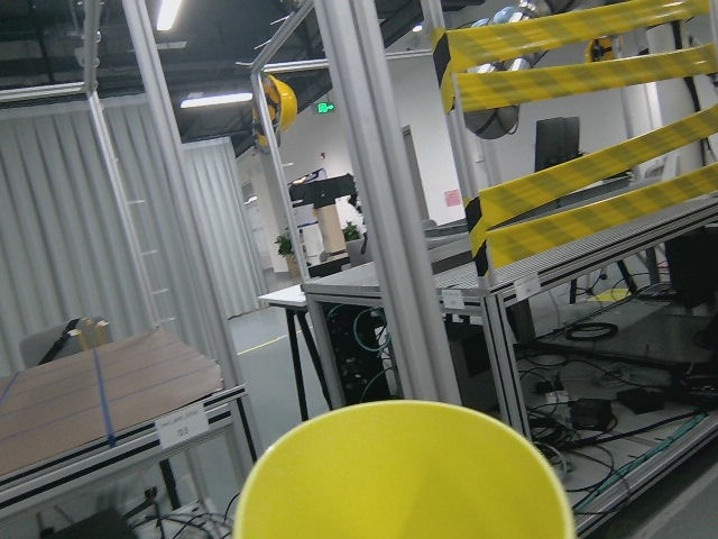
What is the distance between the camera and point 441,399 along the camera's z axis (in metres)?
0.381

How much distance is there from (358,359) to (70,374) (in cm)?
122.9

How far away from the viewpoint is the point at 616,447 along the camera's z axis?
1712 mm

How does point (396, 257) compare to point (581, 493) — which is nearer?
point (396, 257)

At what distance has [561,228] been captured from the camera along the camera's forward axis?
1375mm

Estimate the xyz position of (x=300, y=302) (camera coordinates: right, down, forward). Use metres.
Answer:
(-0.264, 0.138, 2.333)

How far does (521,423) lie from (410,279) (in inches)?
40.33

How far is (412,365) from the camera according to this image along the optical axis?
0.371 m

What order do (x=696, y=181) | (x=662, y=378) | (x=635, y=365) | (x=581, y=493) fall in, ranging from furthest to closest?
(x=635, y=365) → (x=662, y=378) → (x=696, y=181) → (x=581, y=493)

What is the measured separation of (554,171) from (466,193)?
323 mm

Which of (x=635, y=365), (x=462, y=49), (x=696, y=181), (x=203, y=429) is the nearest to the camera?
(x=203, y=429)

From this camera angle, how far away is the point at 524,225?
131.2 centimetres

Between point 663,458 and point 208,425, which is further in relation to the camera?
point 663,458

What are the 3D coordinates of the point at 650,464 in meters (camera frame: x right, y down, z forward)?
(0.880, 0.583, 1.570)

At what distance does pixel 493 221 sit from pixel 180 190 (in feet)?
2.409

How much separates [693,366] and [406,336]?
219.3 centimetres

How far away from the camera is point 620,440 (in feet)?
5.734

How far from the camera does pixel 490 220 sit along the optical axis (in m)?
1.258

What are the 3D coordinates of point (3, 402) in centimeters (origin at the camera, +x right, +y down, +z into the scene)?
(-89.9, 33.1, 131.2)

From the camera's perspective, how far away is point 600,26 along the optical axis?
1457 mm

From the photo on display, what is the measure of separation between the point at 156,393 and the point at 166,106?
0.544 m

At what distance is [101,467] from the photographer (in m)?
0.825

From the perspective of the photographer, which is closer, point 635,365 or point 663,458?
point 663,458
